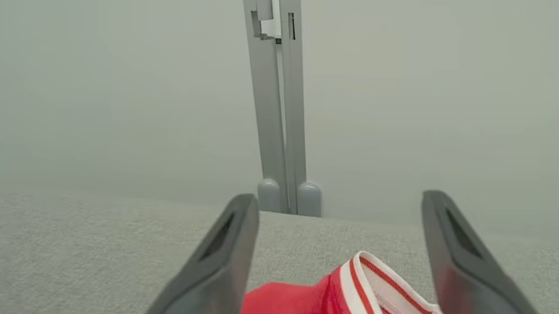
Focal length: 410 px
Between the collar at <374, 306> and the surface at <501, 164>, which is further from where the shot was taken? It's the surface at <501, 164>.
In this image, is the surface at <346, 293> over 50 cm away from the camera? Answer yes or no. no
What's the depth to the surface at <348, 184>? About 64.7 cm from the camera.
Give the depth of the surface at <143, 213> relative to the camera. Roughly 38.8 cm.
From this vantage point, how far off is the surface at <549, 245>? Maybe 31.5 cm.
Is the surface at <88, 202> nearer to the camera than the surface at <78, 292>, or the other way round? The closer one is the surface at <78, 292>.
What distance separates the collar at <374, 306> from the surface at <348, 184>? They're about 44.4 cm apart.
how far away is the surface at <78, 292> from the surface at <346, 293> Approximately 18.6 cm.
